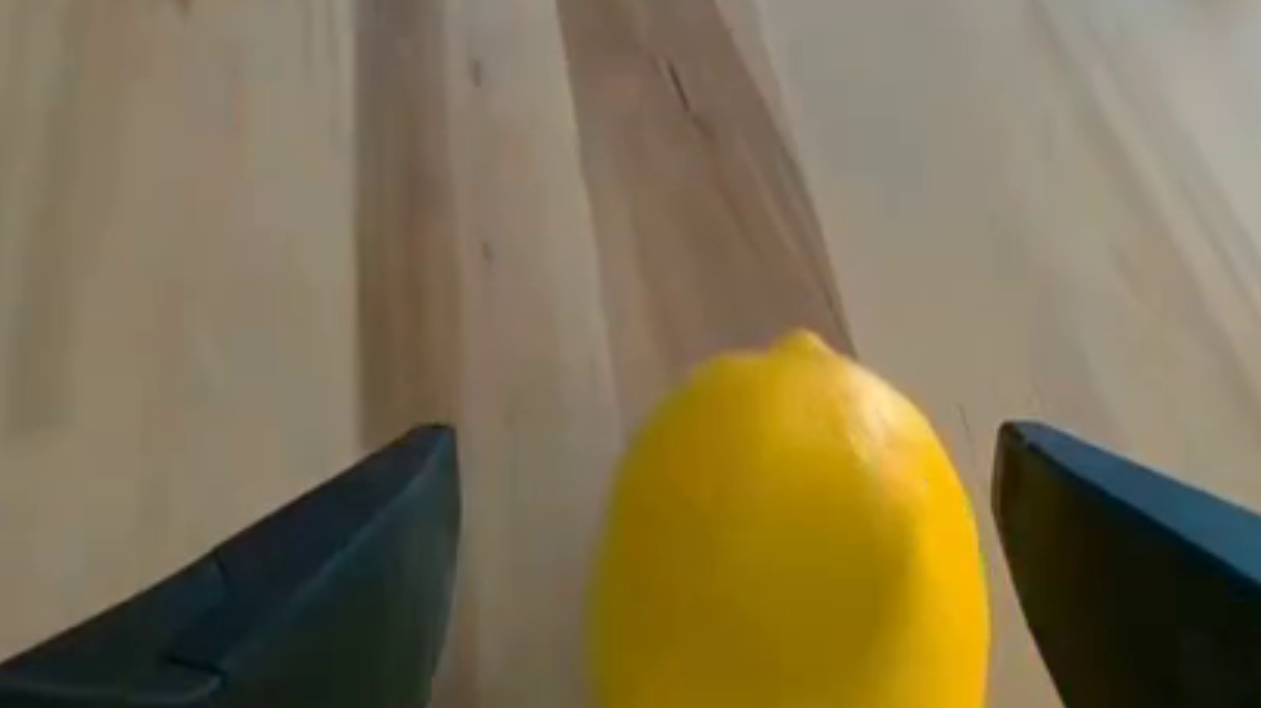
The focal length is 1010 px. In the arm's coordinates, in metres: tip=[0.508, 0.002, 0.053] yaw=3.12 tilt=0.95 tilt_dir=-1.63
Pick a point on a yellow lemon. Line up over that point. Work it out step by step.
Yellow lemon: at (793, 588)
Spot straight below the gripper: (732, 507)
Gap right in the picture ≈ 0.007 m
Gap up in the picture ≈ -0.010 m
Picture right, in the arm's axes = (cos(yaw), sin(yaw)) = (cos(3.12), sin(3.12)) = (-1.000, 0.022)
Picture up, in the arm's axes = (-sin(yaw), cos(yaw)) = (-0.022, -1.000)
Move = gap right × picture right + gap up × picture up = 0.007 × (-1.000, 0.022) + (-0.010) × (-0.022, -1.000) = (-0.007, 0.010) m
New position = tip + move = (0.508, 0.002) + (-0.007, 0.010) = (0.501, 0.012) m
Distance to move = √((-0.007)² + 0.010²) = 0.012 m
Lined up to begin with (within 0.02 m)? 0.012 < 0.02, so yes
